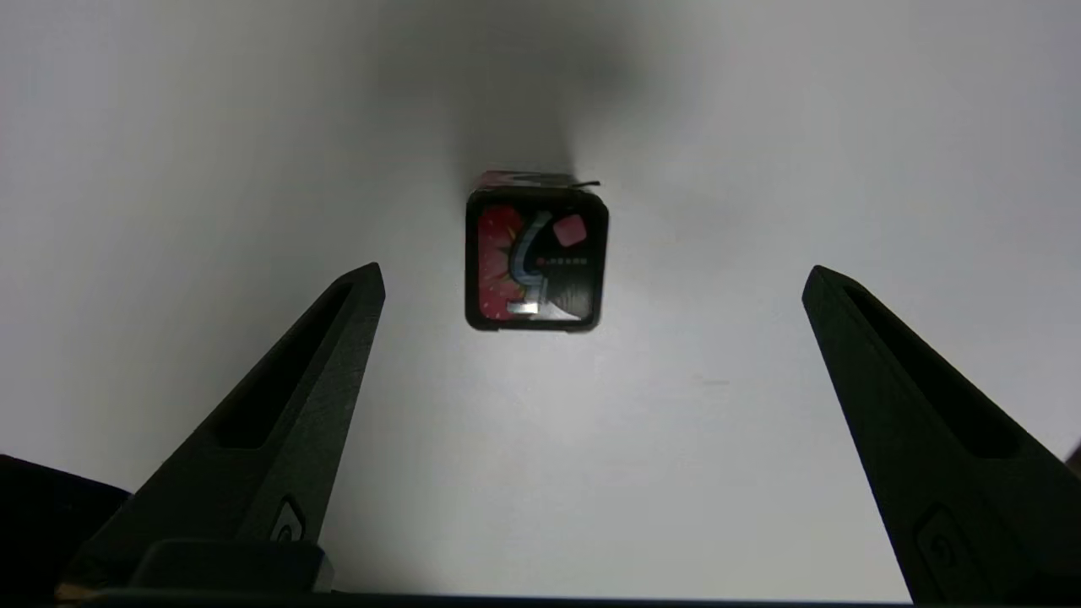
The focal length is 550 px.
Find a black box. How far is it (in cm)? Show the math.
Position in the image: (535, 257)
Edge pixels: (465, 250), (606, 253)
Size in pixels = √((606 - 465)² + (253 - 250)²) = 141 px
Actual size ≈ 4.2 cm
Distance from the camera = focal length × actual size / size in pixels = 550 × 4.2 / 141 = 16.4 cm
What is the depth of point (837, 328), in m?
0.113
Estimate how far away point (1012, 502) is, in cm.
7.1
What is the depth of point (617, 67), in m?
0.230
